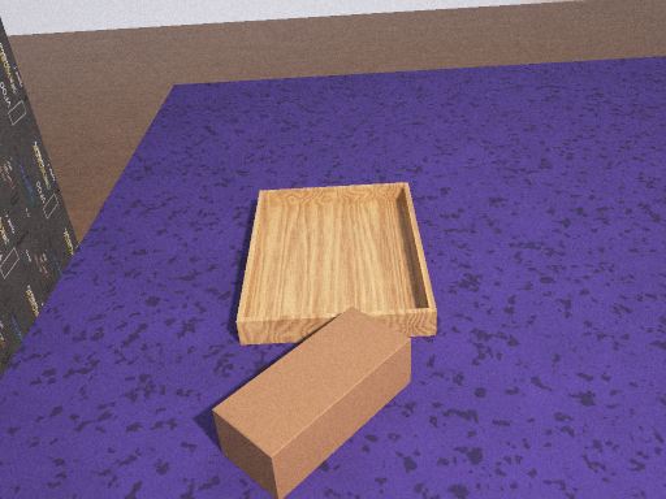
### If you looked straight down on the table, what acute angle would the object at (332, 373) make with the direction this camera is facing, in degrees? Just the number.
46

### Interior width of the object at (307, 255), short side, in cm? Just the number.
14.8

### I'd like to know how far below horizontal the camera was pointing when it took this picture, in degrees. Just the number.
34

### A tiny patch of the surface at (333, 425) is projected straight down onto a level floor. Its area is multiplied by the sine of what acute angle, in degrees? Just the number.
0

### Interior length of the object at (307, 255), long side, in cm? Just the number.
20.5

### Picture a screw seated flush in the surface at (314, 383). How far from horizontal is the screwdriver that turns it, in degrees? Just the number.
90

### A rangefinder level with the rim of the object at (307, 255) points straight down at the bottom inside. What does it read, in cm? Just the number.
1.9

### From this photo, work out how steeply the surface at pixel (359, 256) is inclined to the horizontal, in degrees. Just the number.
0

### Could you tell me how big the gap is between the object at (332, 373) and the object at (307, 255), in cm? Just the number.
1.1

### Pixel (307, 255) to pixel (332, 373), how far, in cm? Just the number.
20.3

